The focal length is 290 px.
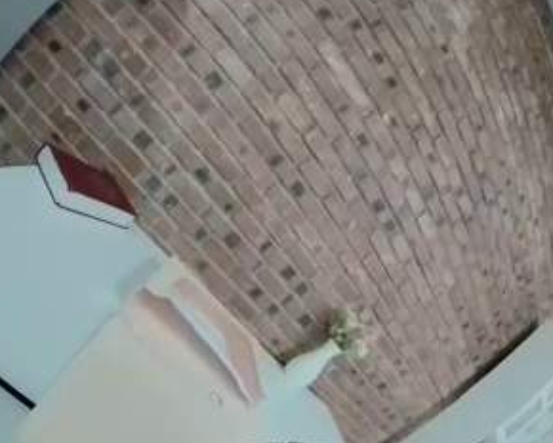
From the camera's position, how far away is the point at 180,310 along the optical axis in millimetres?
635

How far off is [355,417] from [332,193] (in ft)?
3.621

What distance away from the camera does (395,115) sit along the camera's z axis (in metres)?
0.940

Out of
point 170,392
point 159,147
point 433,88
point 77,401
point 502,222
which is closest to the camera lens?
point 77,401

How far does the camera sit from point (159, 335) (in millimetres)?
494

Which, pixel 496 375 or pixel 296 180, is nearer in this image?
pixel 296 180

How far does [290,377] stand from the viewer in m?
0.947

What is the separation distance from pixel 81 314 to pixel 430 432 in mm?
1706

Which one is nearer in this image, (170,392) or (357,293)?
(170,392)

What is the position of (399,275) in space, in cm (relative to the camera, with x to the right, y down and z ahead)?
(48.1, 19.6, 106.5)

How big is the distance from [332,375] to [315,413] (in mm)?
222

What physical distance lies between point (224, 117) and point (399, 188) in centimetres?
61.5

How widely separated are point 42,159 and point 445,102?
1202 millimetres

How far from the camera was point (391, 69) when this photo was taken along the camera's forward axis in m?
0.910

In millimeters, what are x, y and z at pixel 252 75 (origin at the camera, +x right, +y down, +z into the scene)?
(-68, -422, 839)

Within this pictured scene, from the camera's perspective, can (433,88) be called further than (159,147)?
Yes

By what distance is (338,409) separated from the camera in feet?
3.783

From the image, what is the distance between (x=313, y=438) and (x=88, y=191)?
912 mm

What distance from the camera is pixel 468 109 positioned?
988 millimetres

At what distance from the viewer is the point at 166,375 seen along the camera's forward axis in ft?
1.380

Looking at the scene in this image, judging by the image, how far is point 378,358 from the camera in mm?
1132

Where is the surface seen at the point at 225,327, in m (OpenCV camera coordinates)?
(-0.139, 0.279, 0.734)

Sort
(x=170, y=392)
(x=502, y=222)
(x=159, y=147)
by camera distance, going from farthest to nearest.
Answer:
(x=502, y=222), (x=159, y=147), (x=170, y=392)
